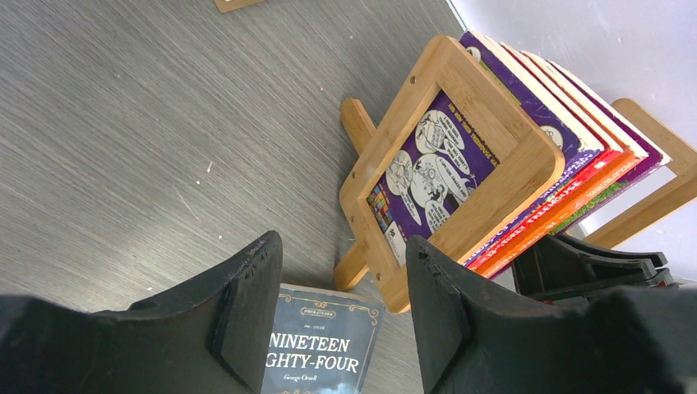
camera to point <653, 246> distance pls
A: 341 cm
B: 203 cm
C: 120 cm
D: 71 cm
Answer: D
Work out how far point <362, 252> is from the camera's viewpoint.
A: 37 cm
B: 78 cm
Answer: A
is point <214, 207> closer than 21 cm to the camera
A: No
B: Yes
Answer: A
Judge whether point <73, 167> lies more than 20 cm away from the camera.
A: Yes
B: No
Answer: A
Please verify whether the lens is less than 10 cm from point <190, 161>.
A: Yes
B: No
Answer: B
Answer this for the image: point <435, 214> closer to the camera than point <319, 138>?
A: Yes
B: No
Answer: A
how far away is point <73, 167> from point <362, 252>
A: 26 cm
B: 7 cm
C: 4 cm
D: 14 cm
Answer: A
